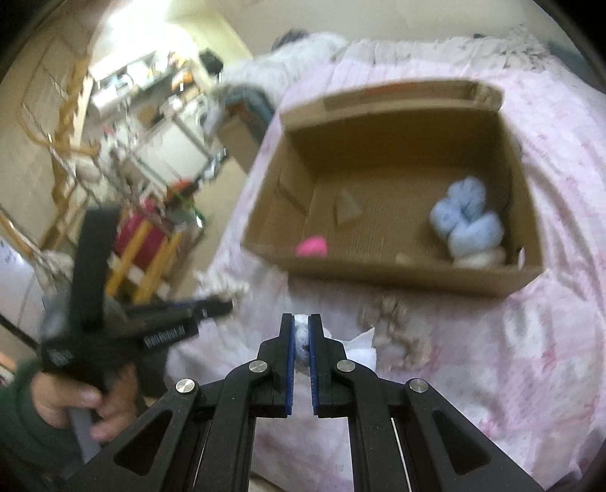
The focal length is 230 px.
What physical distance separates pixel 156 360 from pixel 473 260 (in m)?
0.423

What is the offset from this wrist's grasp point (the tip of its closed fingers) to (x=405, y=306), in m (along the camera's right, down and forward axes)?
(0.095, 0.005, 0.070)

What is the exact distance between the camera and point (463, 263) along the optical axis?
18.8 centimetres

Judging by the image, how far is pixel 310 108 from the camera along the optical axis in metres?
0.345

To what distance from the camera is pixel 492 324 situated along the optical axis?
156 millimetres

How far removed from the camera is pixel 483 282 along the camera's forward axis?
0.146 m

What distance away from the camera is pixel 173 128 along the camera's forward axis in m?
2.100

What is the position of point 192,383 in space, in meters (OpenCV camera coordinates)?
(-0.036, 0.040, 0.064)

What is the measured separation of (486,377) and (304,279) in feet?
0.775

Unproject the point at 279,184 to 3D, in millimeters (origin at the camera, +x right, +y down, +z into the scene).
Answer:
(-28, -100, 287)

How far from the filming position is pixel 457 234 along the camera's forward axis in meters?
0.192

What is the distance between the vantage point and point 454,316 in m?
0.182

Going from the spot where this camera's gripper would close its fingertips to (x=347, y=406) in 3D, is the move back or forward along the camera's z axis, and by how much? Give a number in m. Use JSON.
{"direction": "back", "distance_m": 0.066}

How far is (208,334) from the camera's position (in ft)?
1.007

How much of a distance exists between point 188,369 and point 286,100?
681mm

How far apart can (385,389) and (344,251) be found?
23.5 centimetres

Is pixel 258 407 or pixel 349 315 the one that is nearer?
pixel 258 407

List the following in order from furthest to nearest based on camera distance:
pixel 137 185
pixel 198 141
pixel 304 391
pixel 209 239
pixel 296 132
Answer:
pixel 198 141
pixel 137 185
pixel 209 239
pixel 296 132
pixel 304 391

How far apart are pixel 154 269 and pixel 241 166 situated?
3.002ft

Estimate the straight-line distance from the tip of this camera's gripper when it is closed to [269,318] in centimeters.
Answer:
16.6

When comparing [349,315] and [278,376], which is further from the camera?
[349,315]

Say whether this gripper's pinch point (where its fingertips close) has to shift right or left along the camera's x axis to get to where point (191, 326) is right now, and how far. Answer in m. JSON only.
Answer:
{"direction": "left", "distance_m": 0.072}

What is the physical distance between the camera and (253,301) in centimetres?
31.2

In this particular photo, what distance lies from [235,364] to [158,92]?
361.0cm

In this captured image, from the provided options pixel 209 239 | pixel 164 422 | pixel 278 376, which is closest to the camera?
pixel 164 422

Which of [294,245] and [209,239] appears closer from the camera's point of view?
[294,245]

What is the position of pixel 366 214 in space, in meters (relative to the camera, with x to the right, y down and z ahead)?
(0.087, -0.064, 0.299)
